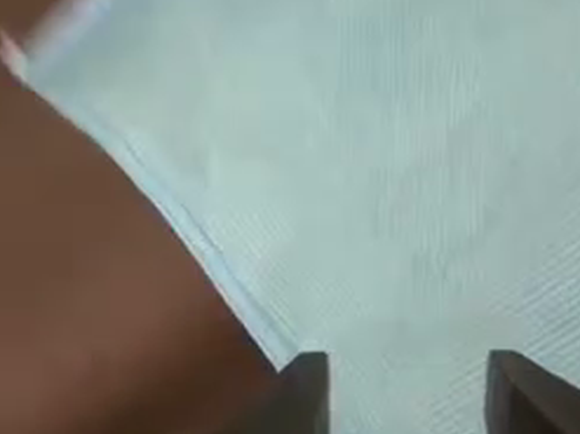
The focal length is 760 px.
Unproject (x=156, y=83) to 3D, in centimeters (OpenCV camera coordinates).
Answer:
(-3.1, -3.1, 18.1)

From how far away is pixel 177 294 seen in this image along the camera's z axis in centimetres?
18.8

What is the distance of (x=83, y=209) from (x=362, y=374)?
8.0cm

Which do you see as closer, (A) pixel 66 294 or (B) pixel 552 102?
(B) pixel 552 102

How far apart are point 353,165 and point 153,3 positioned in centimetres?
5.9

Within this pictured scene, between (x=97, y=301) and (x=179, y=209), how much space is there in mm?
34

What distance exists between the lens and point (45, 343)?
201 millimetres

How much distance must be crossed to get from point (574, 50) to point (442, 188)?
0.131 ft

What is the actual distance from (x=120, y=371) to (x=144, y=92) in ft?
0.23

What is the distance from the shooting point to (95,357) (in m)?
0.20

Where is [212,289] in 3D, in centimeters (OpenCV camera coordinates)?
(-1.8, 1.8, 18.5)

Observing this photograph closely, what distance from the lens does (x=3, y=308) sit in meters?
0.20

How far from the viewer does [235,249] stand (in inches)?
7.10

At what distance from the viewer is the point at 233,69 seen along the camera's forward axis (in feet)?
0.57

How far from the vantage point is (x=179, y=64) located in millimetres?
179

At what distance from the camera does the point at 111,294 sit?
0.635 ft

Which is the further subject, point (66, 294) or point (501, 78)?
point (66, 294)

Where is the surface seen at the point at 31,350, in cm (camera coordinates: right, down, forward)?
(-6.7, 3.5, 20.2)

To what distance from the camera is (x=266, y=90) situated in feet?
0.57

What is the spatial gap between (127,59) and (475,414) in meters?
0.12
